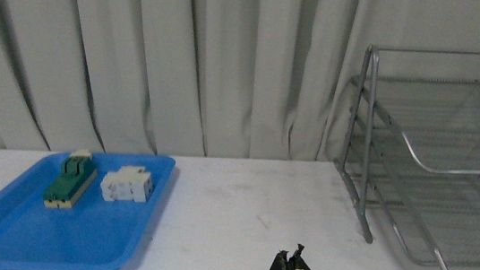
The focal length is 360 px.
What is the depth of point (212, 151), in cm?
77.3
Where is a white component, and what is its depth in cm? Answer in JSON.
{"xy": [127, 184], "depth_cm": 60.4}
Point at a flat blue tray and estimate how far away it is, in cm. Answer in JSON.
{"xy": [18, 245], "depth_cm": 51.1}
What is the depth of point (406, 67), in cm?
62.2
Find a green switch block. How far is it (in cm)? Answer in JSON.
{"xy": [70, 180], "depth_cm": 61.4}
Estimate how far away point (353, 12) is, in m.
0.605
